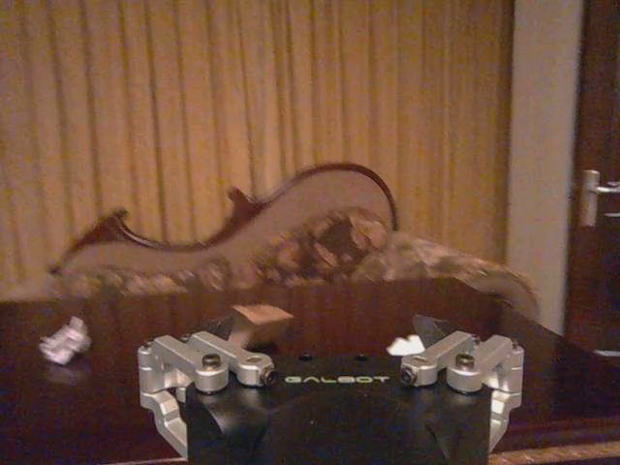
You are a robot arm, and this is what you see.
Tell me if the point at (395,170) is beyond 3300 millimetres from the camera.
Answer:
No.
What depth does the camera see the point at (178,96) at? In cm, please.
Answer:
Close to 225.3 centimetres.
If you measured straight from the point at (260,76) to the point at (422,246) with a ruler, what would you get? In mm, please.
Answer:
Just about 1466 millimetres.
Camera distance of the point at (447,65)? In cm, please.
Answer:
Looks like 241.1 centimetres.
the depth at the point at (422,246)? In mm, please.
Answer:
The point at (422,246) sits about 1529 millimetres away.
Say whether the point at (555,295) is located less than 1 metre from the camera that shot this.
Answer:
No.
